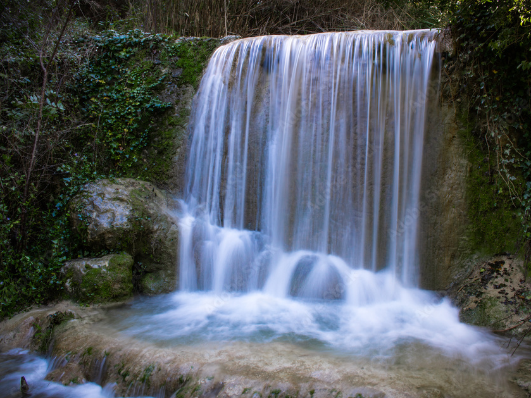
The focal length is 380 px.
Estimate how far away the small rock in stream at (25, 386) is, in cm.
348.4
